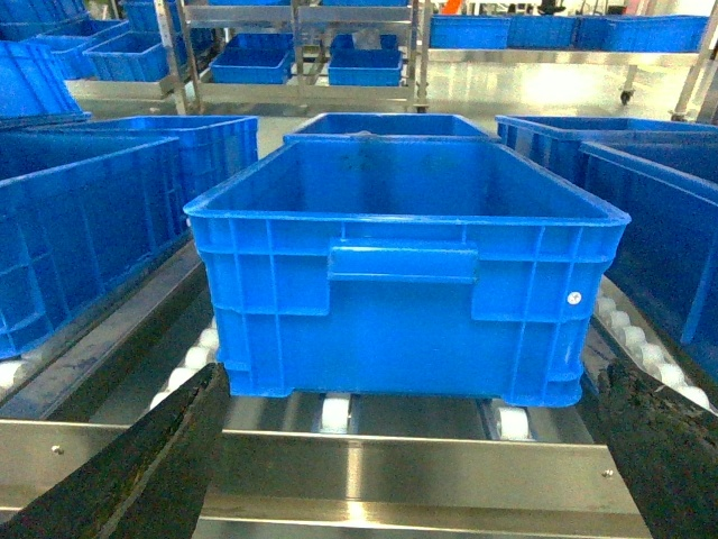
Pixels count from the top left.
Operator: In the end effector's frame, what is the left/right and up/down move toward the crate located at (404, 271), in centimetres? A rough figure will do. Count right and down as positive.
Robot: 1, 8
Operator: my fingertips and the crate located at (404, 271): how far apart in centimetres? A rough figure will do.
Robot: 21
